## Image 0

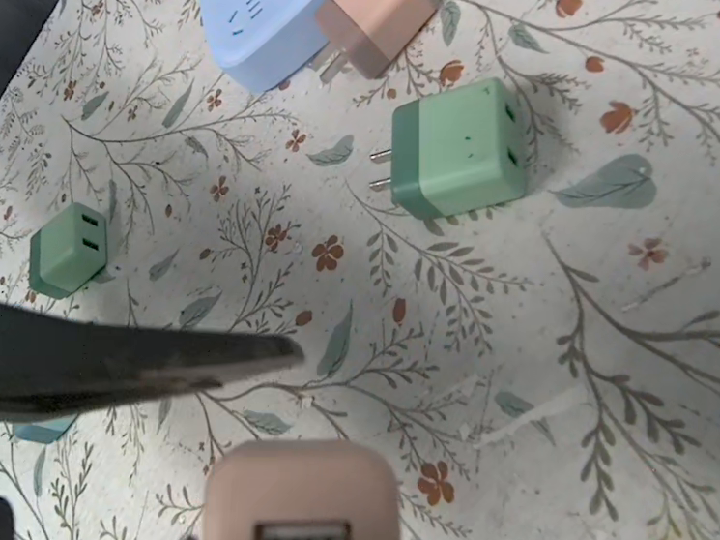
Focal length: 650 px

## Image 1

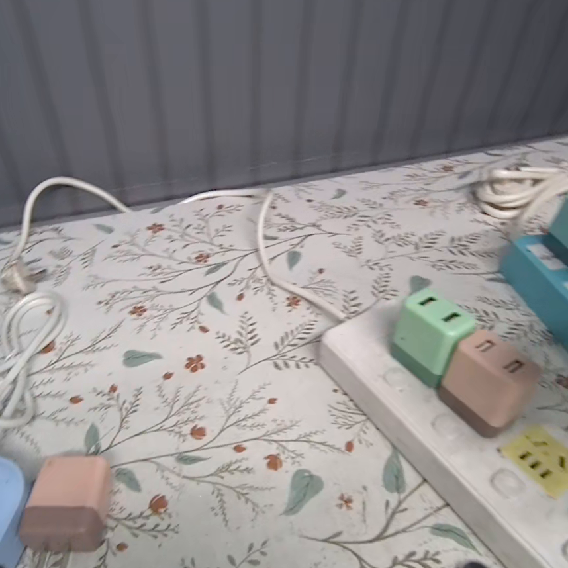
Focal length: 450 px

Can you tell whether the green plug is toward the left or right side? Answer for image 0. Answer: Left
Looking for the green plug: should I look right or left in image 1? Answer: Right
